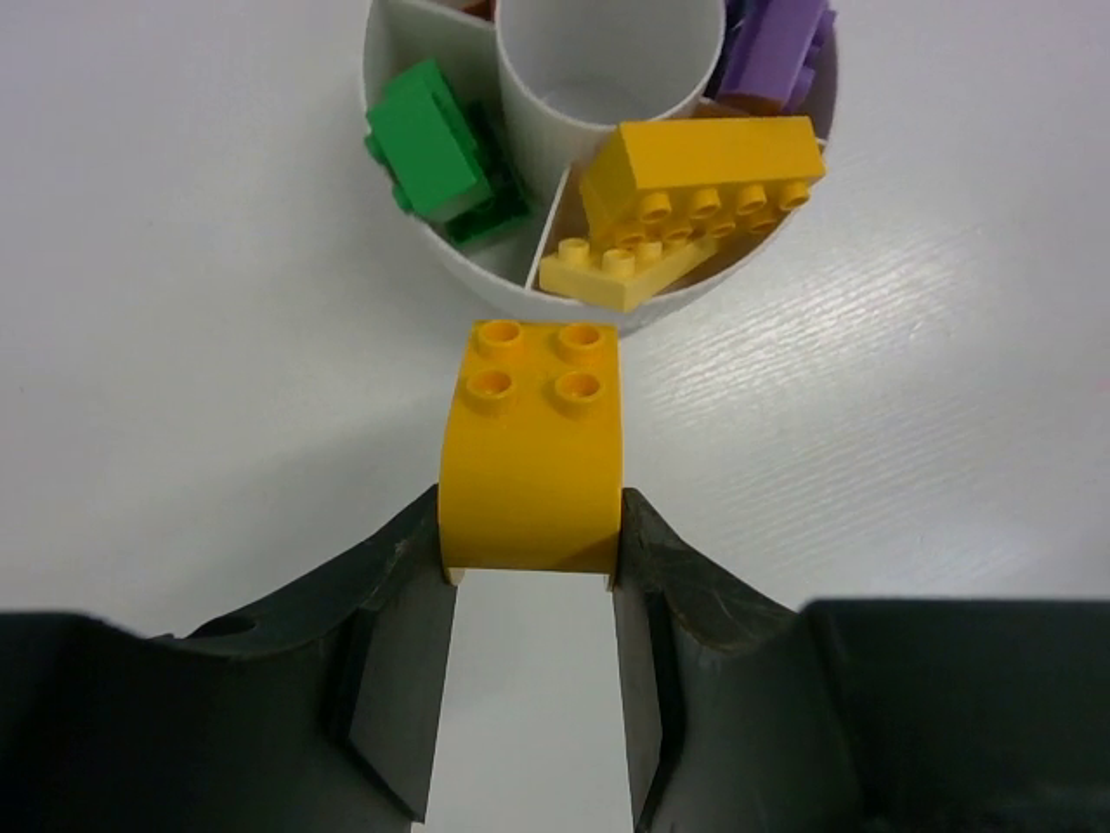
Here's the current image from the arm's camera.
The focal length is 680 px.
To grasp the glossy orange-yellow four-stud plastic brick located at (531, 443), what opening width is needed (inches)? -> About 1.2 inches.
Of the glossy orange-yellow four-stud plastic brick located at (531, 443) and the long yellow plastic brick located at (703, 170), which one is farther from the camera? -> The long yellow plastic brick.
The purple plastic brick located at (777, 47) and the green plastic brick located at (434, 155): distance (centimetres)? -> About 9.8 centimetres.
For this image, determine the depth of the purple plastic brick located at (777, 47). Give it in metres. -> About 0.182 metres.
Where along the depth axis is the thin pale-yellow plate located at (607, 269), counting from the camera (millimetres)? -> About 199 millimetres.
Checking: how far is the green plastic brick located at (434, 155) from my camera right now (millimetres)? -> About 189 millimetres.
